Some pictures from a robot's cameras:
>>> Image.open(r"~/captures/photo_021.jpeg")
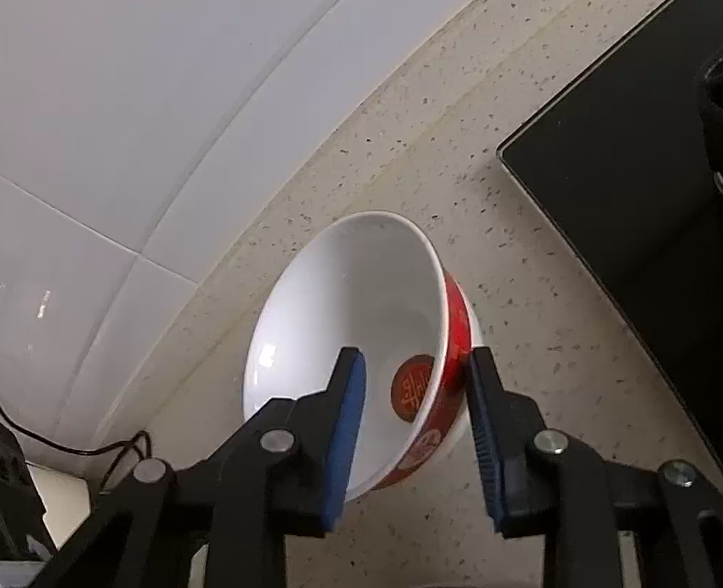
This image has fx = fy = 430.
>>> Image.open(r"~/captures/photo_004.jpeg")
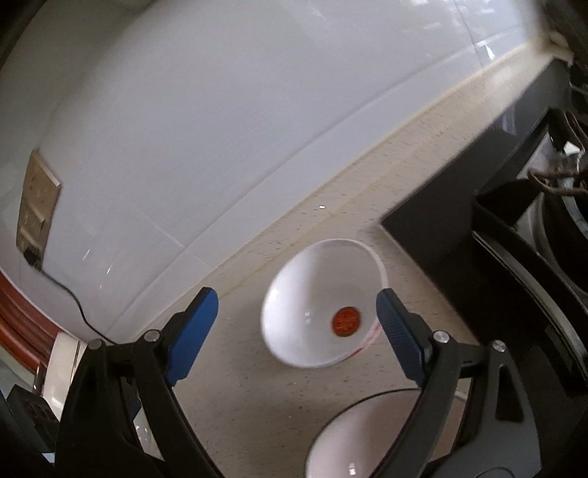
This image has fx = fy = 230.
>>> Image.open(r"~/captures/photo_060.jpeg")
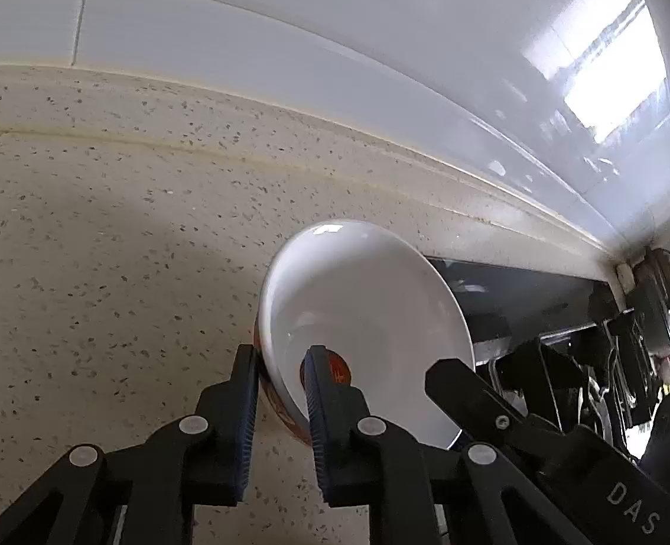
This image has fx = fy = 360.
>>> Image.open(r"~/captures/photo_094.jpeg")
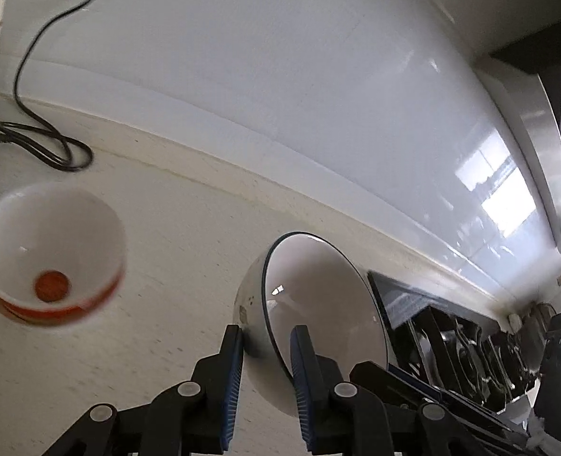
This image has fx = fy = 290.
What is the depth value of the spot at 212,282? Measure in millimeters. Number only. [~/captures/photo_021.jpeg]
324
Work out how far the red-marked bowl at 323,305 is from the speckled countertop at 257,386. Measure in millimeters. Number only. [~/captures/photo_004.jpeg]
112
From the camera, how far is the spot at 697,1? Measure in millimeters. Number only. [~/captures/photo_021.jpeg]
135
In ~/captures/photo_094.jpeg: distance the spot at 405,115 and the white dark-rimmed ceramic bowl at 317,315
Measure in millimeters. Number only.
346
